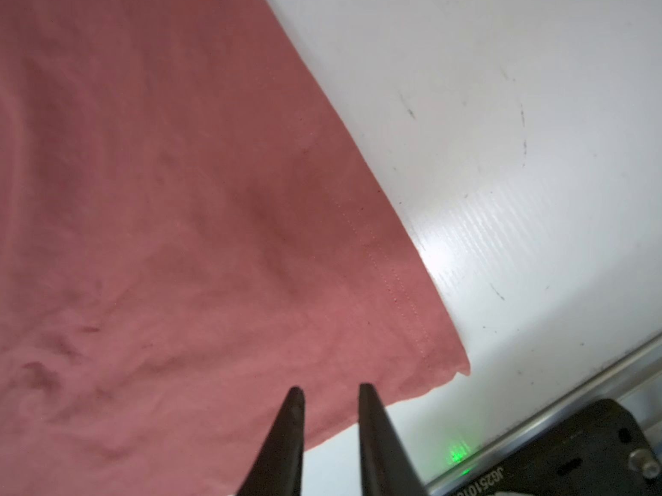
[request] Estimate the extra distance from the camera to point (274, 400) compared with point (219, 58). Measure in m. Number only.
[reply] 0.035
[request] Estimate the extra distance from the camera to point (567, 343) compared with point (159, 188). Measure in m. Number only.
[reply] 0.025
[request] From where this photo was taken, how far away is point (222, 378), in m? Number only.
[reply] 0.162
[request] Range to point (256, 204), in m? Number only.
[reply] 0.144
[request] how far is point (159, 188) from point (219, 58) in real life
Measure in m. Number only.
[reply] 0.065
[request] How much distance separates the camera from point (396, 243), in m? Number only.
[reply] 0.151
